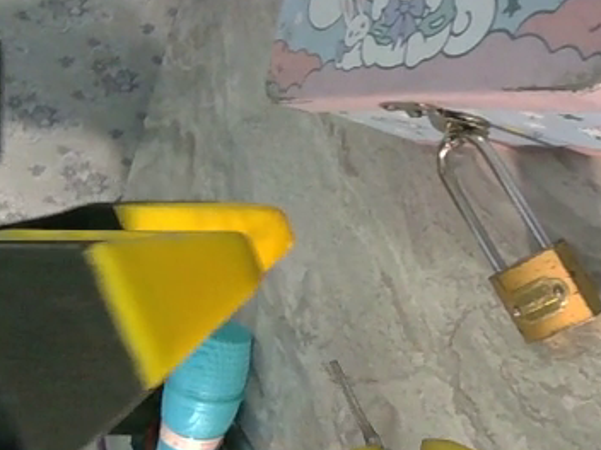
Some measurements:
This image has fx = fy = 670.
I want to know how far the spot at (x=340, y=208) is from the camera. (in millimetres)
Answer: Maybe 348 millimetres.
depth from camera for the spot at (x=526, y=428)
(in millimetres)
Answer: Close to 216 millimetres.
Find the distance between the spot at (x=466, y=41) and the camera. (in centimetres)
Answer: 16.5 centimetres.
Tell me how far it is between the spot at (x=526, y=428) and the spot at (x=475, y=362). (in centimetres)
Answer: Just about 3.4 centimetres.
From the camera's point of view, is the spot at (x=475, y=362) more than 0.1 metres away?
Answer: Yes
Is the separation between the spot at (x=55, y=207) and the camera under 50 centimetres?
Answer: No
